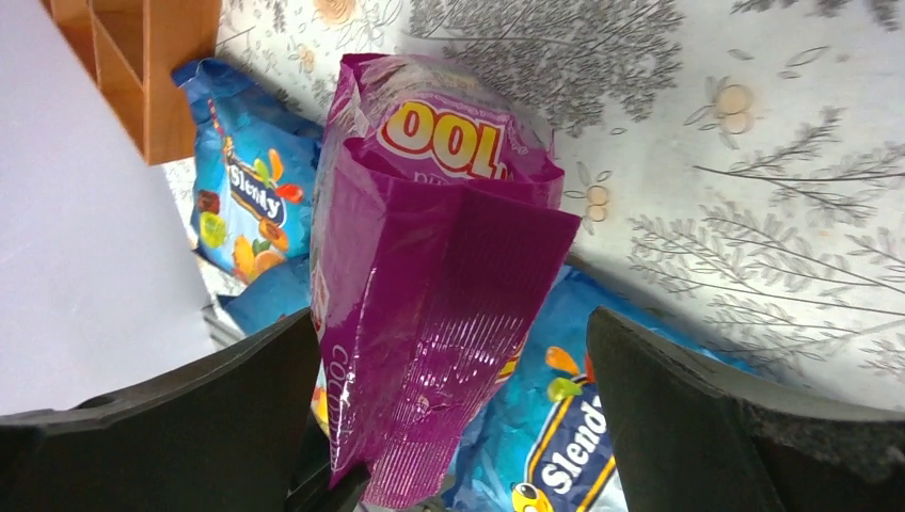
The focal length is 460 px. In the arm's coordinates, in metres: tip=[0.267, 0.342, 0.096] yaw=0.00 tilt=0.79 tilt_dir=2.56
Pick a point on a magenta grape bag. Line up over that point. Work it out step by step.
Magenta grape bag: pixel (441, 229)
Spot straight below the gripper: (583, 231)
Gap right in the image ≈ 0.021 m (measured parallel to the ground, though from here the point appears left of the landing spot)
Gap up in the image ≈ 0.046 m
Image right, in the arm's axes = (cos(yaw), sin(yaw)) = (cos(0.00), sin(0.00)) = (1.000, 0.000)
Image up, in the arm's axes = (-sin(yaw), cos(yaw)) = (0.000, 1.000)
Move = gap right · image right + gap up · image up = 0.021 · (1.000, 0.000) + 0.046 · (0.000, 1.000) = (0.021, 0.046) m
New position = tip + move = (0.267, 0.342) + (0.021, 0.046) = (0.288, 0.388) m
Distance to move = √(0.021² + 0.046²) = 0.051 m
Lined up before the move (within 0.02 m)? 0.051 ≥ 0.02, so no
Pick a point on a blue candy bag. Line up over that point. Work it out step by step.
Blue candy bag: pixel (255, 141)
Spot straight below the gripper: (583, 231)
Gap right in the image ≈ -0.208 m
Gap up in the image ≈ 0.020 m
Image right, in the arm's axes = (cos(yaw), sin(yaw)) = (cos(0.00), sin(0.00)) = (1.000, 0.000)
Image up, in the arm's axes = (-sin(yaw), cos(yaw)) = (0.000, 1.000)
Move = gap right · image right + gap up · image up = -0.208 · (1.000, 0.000) + 0.020 · (0.000, 1.000) = (-0.208, 0.020) m
New position = tip + move = (0.267, 0.342) + (-0.208, 0.020) = (0.059, 0.362) m
Distance to move = √((-0.208)² + 0.020²) = 0.209 m
Lined up before the move (within 0.02 m)? 0.209 ≥ 0.02, so no
